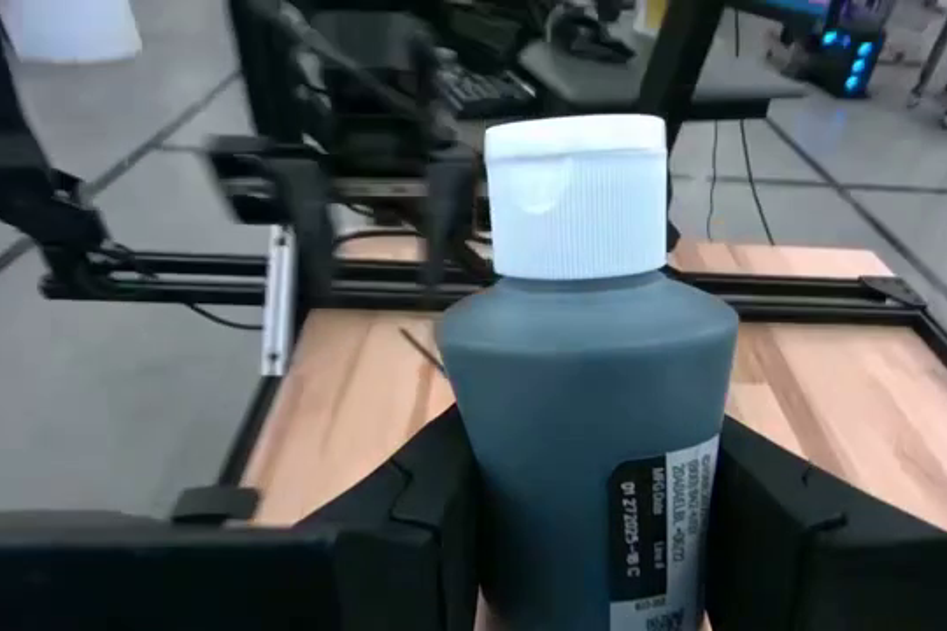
Any idea how wide the white cap at (576, 169) is (metres)? Number only. 0.024
